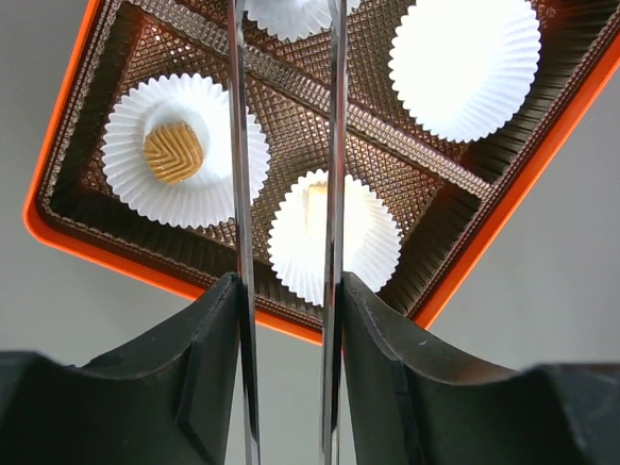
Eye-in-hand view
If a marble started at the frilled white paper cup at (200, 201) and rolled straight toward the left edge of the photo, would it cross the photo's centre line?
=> no
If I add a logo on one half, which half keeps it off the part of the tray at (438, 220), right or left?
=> left
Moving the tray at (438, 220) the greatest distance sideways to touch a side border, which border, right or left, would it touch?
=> left
